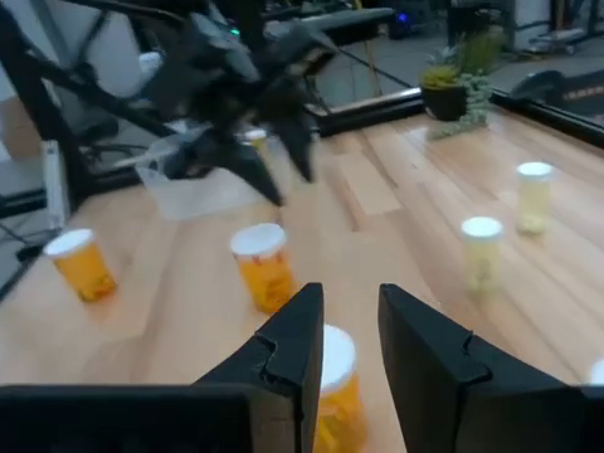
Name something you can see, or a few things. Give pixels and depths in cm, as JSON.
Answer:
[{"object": "amber bottle", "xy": [331, 383], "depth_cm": 19.6}]

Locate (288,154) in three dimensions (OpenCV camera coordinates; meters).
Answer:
(-0.010, -0.059, 0.332)

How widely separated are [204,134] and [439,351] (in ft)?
1.04

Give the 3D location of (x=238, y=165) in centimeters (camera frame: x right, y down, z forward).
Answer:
(-5.4, -5.2, 35.0)

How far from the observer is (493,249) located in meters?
0.28

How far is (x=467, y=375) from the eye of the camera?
60mm

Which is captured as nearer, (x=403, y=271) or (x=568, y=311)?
(x=568, y=311)

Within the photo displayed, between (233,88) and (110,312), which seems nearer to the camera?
(233,88)

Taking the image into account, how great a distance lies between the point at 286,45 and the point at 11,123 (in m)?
5.52

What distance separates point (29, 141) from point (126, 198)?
5.03 metres

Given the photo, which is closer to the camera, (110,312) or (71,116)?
(110,312)

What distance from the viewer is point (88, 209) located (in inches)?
26.58

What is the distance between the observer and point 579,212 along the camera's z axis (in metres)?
0.38

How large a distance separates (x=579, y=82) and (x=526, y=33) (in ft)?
4.56

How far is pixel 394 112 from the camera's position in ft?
2.37

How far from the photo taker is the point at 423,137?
2.037 feet

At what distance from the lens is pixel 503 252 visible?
1.151 feet

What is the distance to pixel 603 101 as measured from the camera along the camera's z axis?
2.96m
